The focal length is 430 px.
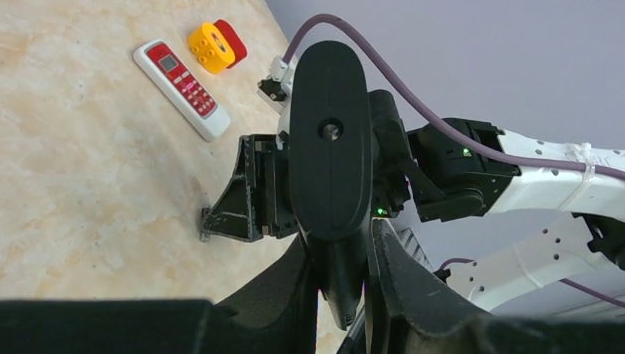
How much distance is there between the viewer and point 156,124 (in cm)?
49.4

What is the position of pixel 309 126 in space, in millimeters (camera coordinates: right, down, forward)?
(0, -9, 81)

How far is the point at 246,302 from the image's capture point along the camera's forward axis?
0.270 feet

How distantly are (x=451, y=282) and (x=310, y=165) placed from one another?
1.818 ft

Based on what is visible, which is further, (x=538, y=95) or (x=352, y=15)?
(x=352, y=15)

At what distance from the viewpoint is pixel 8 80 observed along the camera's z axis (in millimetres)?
382

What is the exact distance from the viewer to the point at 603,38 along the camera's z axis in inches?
27.09

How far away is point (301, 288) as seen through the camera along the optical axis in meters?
0.091

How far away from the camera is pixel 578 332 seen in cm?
3.1

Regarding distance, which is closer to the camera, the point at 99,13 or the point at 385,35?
the point at 99,13

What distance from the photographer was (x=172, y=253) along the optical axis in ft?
1.431

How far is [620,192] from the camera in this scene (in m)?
0.369

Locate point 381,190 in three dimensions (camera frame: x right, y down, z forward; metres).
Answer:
(0.059, 0.011, 0.363)

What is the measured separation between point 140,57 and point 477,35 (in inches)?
22.81

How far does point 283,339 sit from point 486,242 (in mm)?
901

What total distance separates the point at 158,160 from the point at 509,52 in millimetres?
629

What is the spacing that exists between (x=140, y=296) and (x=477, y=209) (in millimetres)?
300

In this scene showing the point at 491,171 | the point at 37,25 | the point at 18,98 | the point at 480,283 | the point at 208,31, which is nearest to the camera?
the point at 491,171

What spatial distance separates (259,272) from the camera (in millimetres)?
520

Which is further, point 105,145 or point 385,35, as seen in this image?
point 385,35

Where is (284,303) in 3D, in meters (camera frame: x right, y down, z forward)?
(-0.005, 0.024, 0.081)

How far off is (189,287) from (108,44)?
0.914 ft

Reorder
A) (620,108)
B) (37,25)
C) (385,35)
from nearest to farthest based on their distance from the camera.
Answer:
1. (37,25)
2. (620,108)
3. (385,35)
